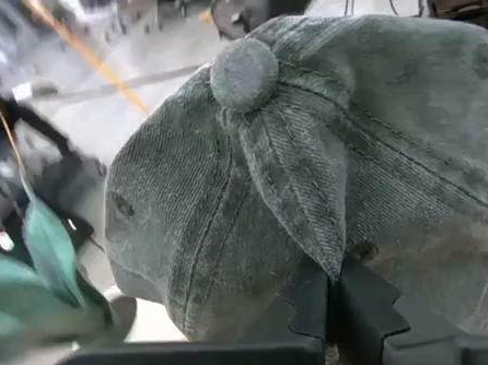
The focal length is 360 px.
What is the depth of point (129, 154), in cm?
10.7
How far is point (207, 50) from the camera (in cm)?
339.0
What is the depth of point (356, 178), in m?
0.10
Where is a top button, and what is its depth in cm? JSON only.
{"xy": [245, 72], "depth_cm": 8.9}
